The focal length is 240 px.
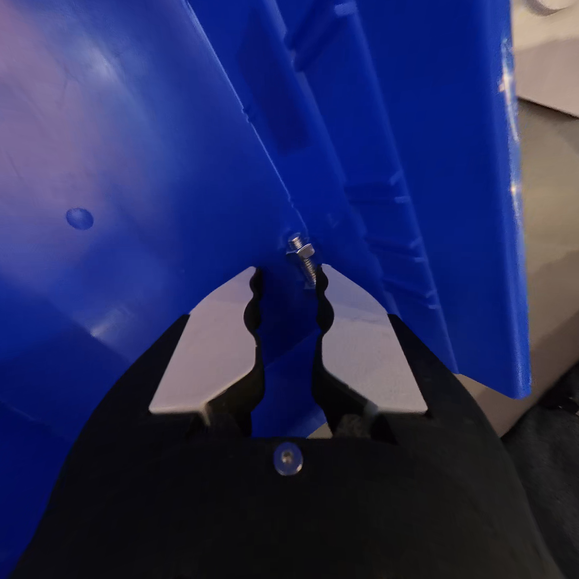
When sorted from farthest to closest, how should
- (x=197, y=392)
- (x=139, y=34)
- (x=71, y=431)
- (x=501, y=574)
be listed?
(x=71, y=431) → (x=139, y=34) → (x=197, y=392) → (x=501, y=574)

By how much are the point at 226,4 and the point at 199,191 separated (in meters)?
0.067

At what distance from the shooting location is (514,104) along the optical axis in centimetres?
4.6

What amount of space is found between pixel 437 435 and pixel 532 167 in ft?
0.819

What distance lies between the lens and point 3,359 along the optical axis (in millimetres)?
118

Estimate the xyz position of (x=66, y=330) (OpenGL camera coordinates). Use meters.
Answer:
(-0.113, -0.021, -0.123)

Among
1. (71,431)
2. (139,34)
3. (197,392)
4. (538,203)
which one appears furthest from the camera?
(538,203)

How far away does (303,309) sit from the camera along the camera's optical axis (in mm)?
168

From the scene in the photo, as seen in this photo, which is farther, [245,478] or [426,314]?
[426,314]

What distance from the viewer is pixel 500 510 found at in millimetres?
45

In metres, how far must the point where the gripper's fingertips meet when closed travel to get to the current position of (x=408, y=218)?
0.074

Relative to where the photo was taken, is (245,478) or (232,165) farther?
(232,165)

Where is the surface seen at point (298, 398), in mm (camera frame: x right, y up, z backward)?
(6, -64, -143)

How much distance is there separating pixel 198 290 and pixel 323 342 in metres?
0.089

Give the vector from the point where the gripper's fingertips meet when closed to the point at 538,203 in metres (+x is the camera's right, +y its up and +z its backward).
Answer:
(0.215, 0.064, -0.068)

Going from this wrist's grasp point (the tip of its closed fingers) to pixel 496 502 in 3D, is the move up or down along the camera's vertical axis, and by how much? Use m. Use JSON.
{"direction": "down", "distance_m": 0.052}

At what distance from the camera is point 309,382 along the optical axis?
0.485ft

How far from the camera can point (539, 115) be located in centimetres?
17.9

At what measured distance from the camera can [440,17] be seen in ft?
0.143

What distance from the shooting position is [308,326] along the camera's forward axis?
0.570 feet

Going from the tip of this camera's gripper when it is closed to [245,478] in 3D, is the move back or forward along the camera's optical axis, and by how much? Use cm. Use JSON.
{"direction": "back", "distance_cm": 9.6}

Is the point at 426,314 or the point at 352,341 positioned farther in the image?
the point at 426,314

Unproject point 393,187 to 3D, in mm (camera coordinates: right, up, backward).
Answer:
(33, 33, -77)

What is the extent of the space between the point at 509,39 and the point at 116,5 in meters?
0.135

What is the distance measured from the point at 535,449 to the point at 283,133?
20.36 inches

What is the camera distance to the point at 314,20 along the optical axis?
0.063 metres

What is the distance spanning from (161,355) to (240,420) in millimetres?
31
